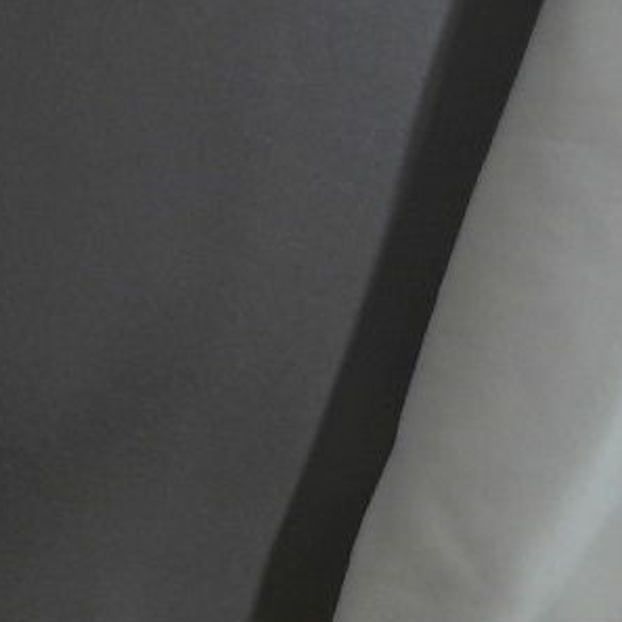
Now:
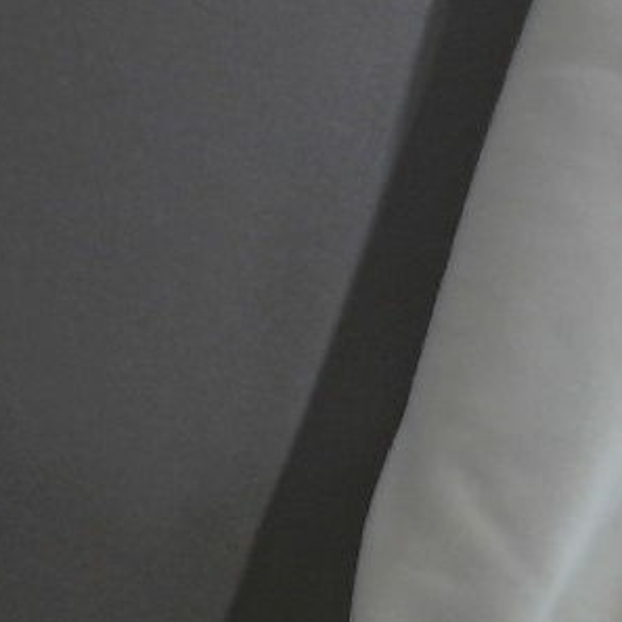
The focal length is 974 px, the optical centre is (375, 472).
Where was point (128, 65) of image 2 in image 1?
[158, 134]
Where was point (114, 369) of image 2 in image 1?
[143, 412]
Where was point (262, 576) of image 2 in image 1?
[276, 601]
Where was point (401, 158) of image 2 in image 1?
[403, 215]
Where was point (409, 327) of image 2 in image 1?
[410, 370]
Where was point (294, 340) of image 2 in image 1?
[306, 383]
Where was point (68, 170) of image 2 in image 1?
[103, 231]
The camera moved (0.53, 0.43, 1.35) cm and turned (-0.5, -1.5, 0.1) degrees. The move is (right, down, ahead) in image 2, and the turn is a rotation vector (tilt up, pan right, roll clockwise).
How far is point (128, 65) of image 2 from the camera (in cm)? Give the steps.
Match in image 1: (158, 134)
Lens distortion: small
Without the rotation = (158, 134) rotated by (0.5, 1.5, -0.1) degrees = (183, 127)
Shift in y = 127 - 65 = 62 px
Pixels from centre = 127 - 472 = -345 px
Depth = (focal length × move down - pixels from centre × move ahead) / shift = (974 × 0.43 - (-345) × 1.35) / 62 = (418.82 - (-465.75)) / 62 = 884.57 / 62 = 14.3 cm
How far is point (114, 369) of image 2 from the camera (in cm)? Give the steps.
Match in image 1: (143, 412)
Lens distortion: small
Without the rotation = (143, 412) rotated by (0.5, 1.5, -0.1) degrees = (170, 404)
Shift in x = 170 - 114 = 56 px
Pixels from centre = 170 - 375 = -205 px
Depth = (focal length × move right - pixels from centre × move ahead) / shift = (974 × 0.53 - (-205) × 1.35) / 56 = (516.22 - (-276.75)) / 56 = 792.97 / 56 = 14.2 cm
